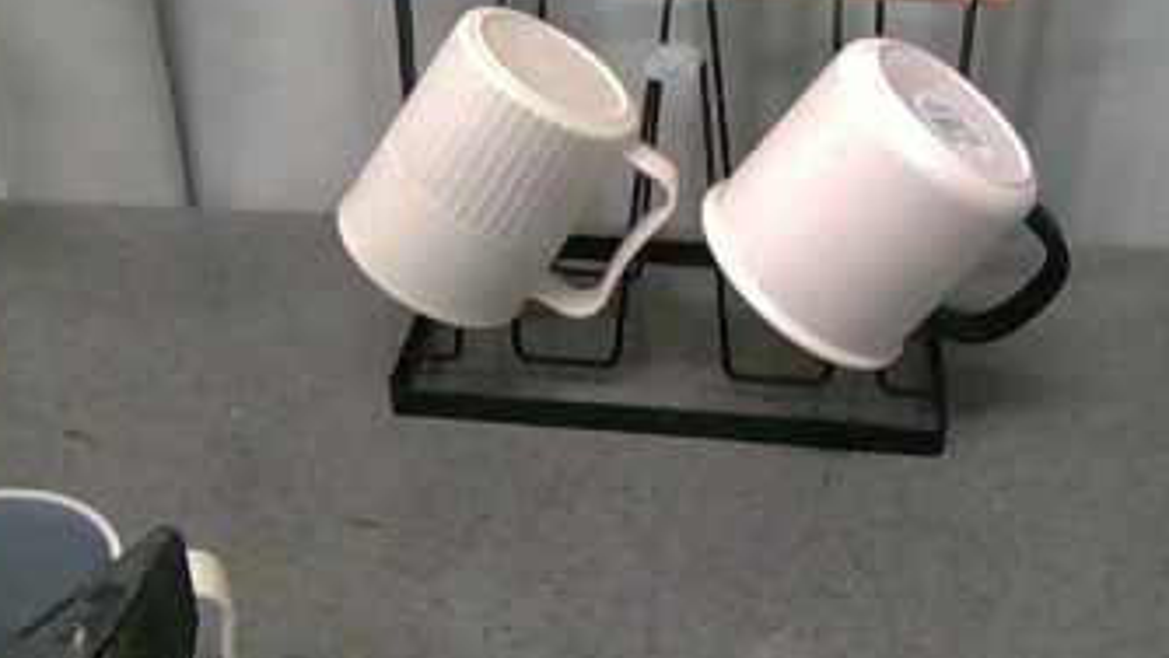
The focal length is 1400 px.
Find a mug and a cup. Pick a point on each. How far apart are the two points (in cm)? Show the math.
Mug: pixel (890, 180), depth ≈ 46.4 cm
Cup: pixel (519, 120), depth ≈ 48.1 cm
Gap across the image ≈ 12.6 cm
Depth gap = 48.1 - 46.4 = 1.7 cm
Total distance = sqrt(gap across the image^2 + depth gap^2) = sqrt(12.6^2 + 1.7^2) = 12.7 cm
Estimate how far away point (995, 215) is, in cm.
47.0
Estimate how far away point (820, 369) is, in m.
0.587
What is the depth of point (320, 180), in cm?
71.3
